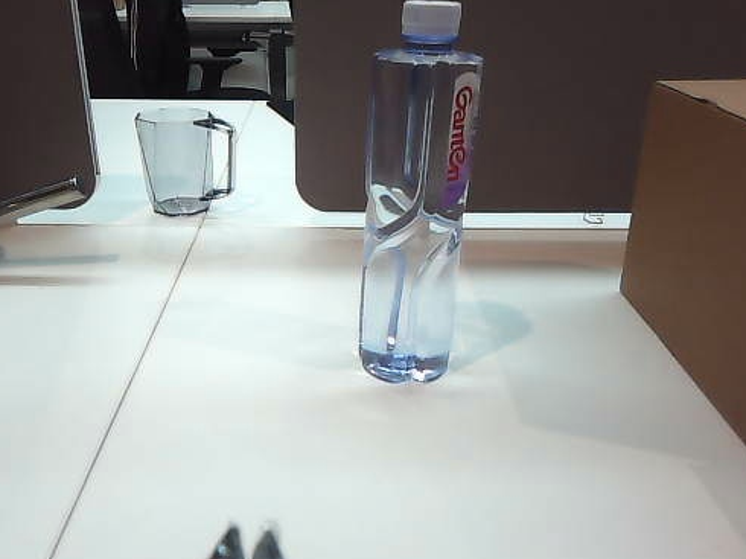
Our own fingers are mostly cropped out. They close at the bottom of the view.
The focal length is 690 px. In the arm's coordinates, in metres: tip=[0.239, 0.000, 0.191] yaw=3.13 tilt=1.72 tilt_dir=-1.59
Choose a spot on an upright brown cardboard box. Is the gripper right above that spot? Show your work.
Upright brown cardboard box: at (713, 245)
Spot straight below the gripper: below the image
Error right in the image ≈ 0.251 m
Error up in the image ≈ 0.340 m
Image right, in the arm's axes = (cos(yaw), sin(yaw)) = (cos(3.13), sin(3.13)) = (-1.000, 0.012)
Image up, in the arm's axes = (-sin(yaw), cos(yaw)) = (-0.012, -1.000)
Move = error right × image right + error up × image up = 0.251 × (-1.000, 0.012) + 0.340 × (-0.012, -1.000) = (-0.255, -0.337) m
Goal = tip + move = (0.239, 0.000) + (-0.255, -0.337) = (-0.016, -0.337) m
Length of the move = √((-0.255)² + (-0.337)²) = 0.423 m
Lined up (within 0.02 m)? 0.423 ≥ 0.02, so no
